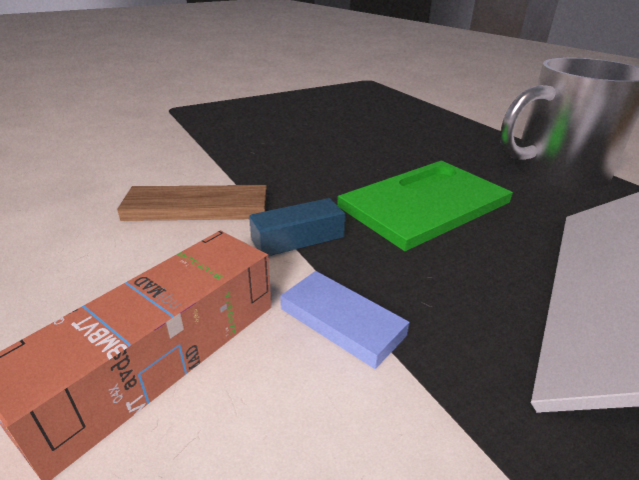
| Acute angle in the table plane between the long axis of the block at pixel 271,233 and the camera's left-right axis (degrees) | 25 |
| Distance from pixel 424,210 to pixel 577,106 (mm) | 143 |
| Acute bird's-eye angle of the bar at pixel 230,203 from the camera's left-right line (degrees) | 3 |
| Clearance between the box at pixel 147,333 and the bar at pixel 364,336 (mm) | 6 |
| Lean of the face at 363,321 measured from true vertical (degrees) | 90 |
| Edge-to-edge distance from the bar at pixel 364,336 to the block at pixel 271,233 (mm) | 34 |
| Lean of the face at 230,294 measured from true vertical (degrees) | 0 |
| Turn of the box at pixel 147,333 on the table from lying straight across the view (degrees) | 52 |
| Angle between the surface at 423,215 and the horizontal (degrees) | 0 |
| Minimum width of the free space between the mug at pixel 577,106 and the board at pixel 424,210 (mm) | 31 |
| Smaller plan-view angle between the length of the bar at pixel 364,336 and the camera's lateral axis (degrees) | 40 |
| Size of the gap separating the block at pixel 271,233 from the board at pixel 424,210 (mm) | 19 |
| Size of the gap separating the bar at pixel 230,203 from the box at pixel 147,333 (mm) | 67 |
